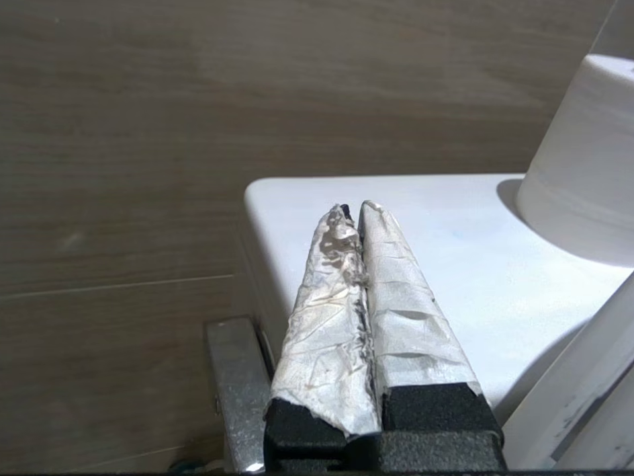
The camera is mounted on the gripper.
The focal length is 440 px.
Is distance camera to point x=156, y=121 smaller than 60 cm? Write 1 for yes and 0 for no.
1
How much distance lies between point x=428, y=147 and point x=72, y=48, point to point in centimetres? Tell me briefly.
Roughly 31.0 cm in a straight line.
What's the z-distance of point x=625, y=88 from the camera in centimetres? Tell me briefly.
About 21.5 cm from the camera.
